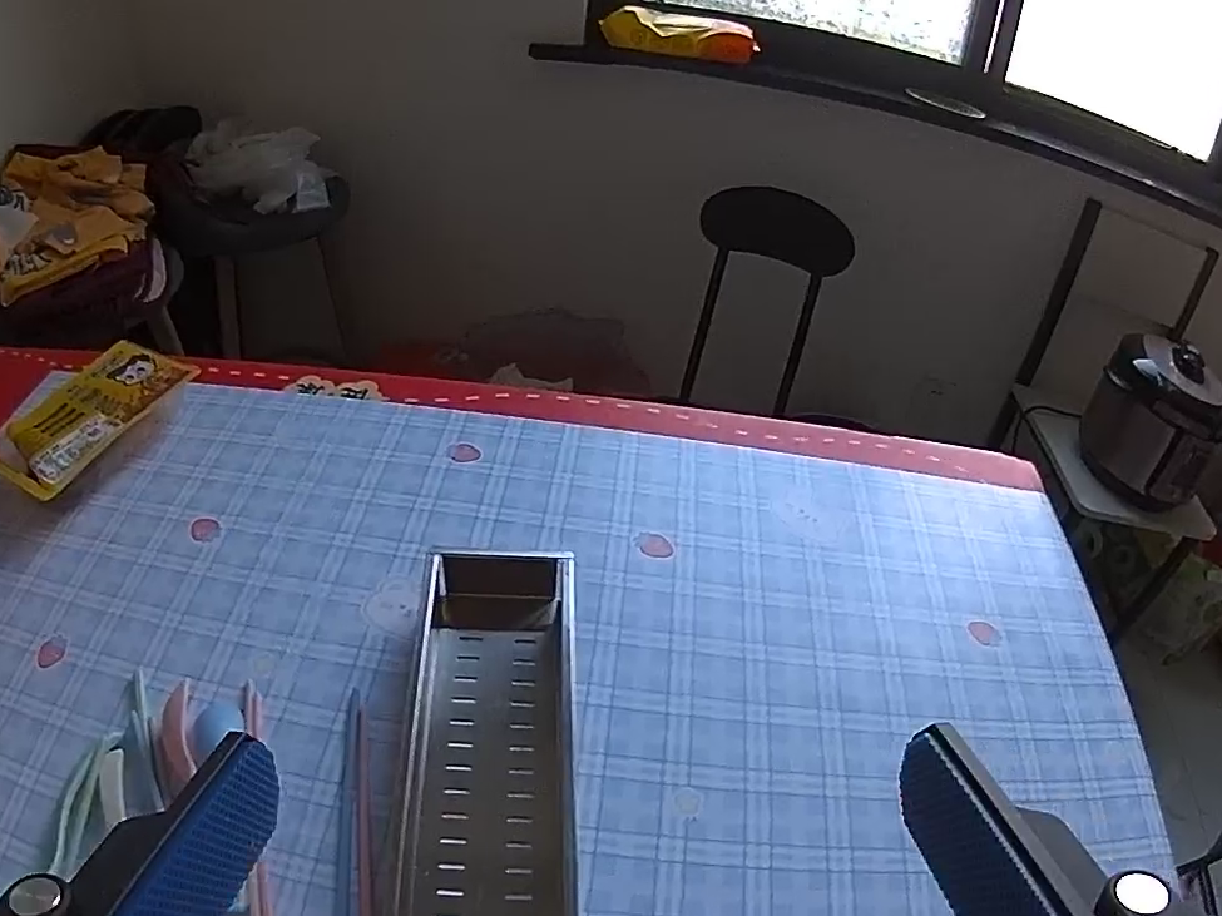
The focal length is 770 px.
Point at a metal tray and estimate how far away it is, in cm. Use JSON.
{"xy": [479, 897], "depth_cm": 37.8}
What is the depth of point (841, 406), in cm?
151.1
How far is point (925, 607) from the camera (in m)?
0.553
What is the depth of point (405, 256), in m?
1.358
